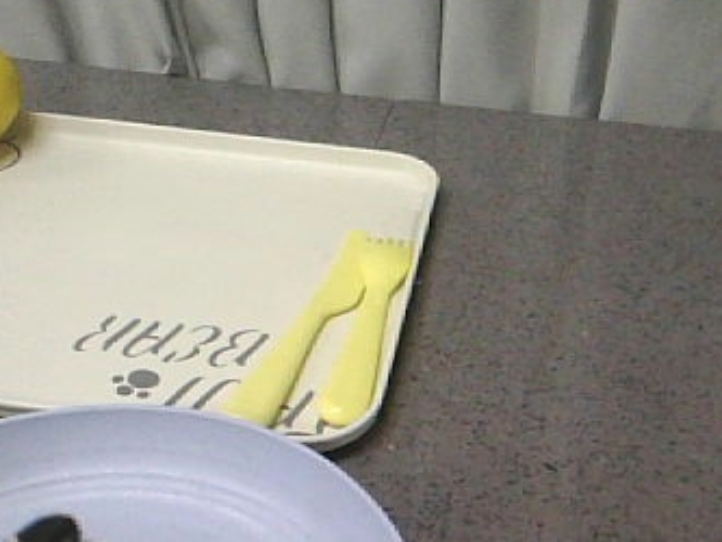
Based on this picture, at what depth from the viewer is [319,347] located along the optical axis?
495 mm

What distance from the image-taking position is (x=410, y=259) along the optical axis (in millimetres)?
551

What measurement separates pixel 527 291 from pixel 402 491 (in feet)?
0.531

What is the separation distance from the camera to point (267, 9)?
0.736 metres

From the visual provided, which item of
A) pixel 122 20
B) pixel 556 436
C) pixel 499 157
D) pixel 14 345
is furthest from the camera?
pixel 122 20

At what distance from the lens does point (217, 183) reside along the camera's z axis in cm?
62.7

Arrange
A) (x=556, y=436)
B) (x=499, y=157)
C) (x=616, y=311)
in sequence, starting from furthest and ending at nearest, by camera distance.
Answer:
(x=499, y=157) > (x=616, y=311) > (x=556, y=436)

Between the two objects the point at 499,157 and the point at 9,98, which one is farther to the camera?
the point at 499,157

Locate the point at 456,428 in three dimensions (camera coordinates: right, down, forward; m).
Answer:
(0.041, 0.067, 0.453)

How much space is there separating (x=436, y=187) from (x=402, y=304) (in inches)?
4.80

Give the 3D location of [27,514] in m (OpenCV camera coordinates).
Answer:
(-0.121, 0.089, 0.398)

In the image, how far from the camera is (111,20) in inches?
30.29

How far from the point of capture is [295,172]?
643mm

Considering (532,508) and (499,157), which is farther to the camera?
(499,157)

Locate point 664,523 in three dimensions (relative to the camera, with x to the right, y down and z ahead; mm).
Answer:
(118, 98, 408)

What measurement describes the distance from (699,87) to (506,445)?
0.365 m

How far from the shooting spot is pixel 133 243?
1.870 feet

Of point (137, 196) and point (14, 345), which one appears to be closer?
point (14, 345)

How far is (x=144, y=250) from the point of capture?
0.564 meters

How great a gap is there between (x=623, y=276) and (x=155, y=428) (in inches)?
10.61

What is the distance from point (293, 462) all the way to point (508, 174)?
0.316 metres

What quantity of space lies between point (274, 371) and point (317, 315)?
0.161 ft

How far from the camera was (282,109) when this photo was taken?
2.384 feet
